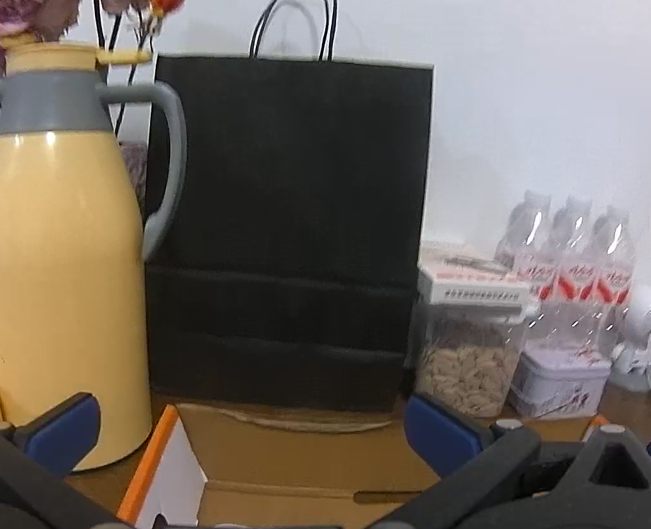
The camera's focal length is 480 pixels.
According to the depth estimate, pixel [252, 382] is 0.446 m from the camera.
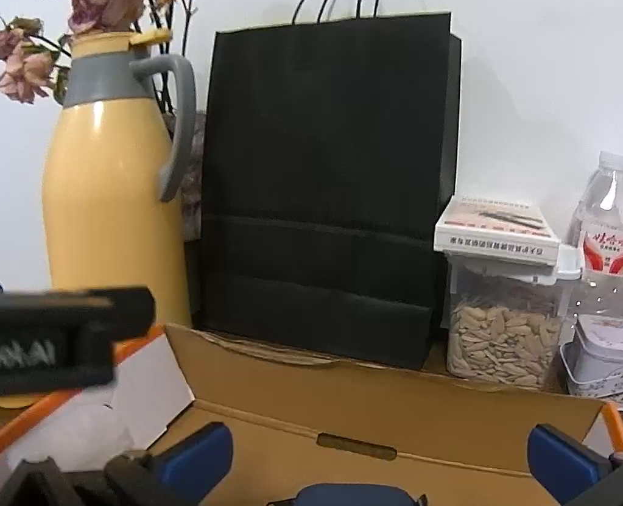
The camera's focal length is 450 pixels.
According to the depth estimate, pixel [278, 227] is 0.445 m from the camera.
